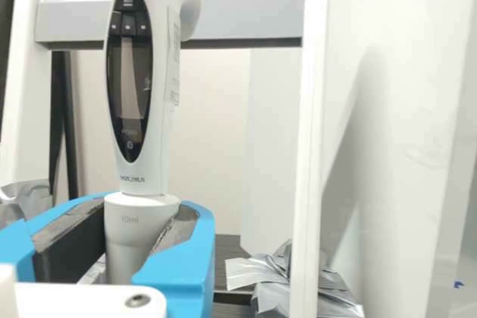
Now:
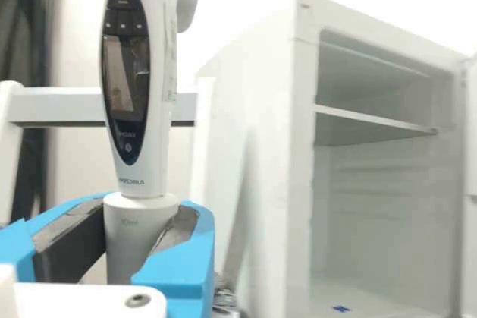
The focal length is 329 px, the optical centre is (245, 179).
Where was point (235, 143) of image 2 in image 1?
[335, 74]
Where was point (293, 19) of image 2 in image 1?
out of view
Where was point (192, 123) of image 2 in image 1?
[298, 41]
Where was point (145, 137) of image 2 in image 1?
moved
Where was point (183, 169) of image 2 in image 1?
[220, 109]
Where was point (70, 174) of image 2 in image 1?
[96, 114]
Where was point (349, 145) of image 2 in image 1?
hidden
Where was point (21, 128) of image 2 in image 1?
[50, 52]
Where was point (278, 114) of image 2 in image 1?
[439, 23]
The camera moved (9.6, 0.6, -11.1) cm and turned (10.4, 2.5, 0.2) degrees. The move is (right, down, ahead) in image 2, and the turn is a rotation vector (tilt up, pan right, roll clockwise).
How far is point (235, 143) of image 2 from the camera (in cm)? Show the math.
In image 1: (335, 74)
Lens distortion: small
Corrected for the turn = (335, 74) rotated by (-10.4, -2.5, -0.2) degrees = (316, 137)
Shift in x = 316 - 235 = 81 px
Pixels from centre = 316 - 245 = 71 px
Depth = (focal length * move right - pixels from centre * move ahead) / shift = (329 * 9.6 - 71 * (-11.1)) / 81 = (3158.4 - (-788.1)) / 81 = 3946.5 / 81 = 48.7 cm
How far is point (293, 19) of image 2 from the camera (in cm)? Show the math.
In image 1: out of view, so can't triangulate
Depth by eye ≈ 36.1 cm
